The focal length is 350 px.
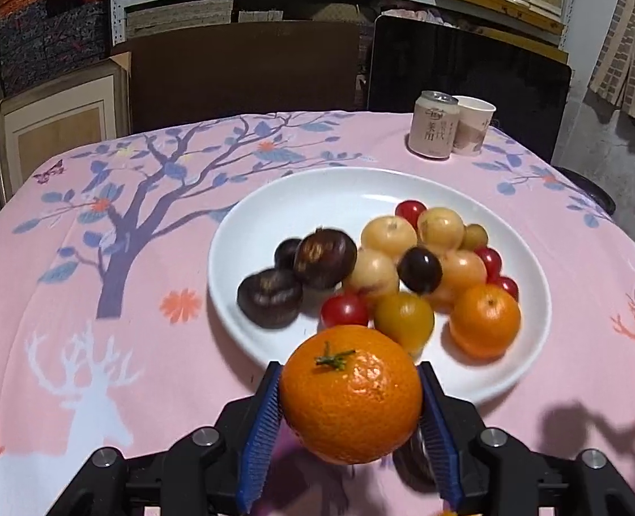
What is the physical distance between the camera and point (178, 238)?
11.73 inches

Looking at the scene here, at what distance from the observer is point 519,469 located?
0.182ft

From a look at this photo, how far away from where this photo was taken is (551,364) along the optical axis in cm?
21.1

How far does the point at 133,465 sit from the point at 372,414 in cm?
6.5

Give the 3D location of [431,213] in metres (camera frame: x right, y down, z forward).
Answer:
(0.092, -0.038, 0.273)

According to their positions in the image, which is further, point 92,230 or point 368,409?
point 92,230

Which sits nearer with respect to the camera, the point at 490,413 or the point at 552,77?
the point at 490,413

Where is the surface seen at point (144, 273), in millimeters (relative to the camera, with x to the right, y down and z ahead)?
(-144, 10, 265)

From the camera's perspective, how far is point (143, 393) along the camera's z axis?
0.187m

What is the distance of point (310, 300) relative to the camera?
0.794 feet

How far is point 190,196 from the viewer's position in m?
0.355

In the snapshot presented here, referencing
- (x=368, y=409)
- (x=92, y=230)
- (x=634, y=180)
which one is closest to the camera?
(x=368, y=409)

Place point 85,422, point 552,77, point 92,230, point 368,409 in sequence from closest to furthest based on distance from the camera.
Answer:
1. point 368,409
2. point 85,422
3. point 92,230
4. point 552,77

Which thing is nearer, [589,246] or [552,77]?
[589,246]

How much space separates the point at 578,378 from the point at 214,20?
1.368 metres

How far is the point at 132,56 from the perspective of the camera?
3.137 ft

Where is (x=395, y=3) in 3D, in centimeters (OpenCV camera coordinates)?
(27.7, -101.4, 107.8)

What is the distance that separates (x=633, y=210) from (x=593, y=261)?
1.298 m

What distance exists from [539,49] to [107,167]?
1.664 metres

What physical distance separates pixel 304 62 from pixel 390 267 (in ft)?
3.804

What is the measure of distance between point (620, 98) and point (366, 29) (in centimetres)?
109.0

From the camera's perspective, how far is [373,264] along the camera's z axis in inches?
8.65

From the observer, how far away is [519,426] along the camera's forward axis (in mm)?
176
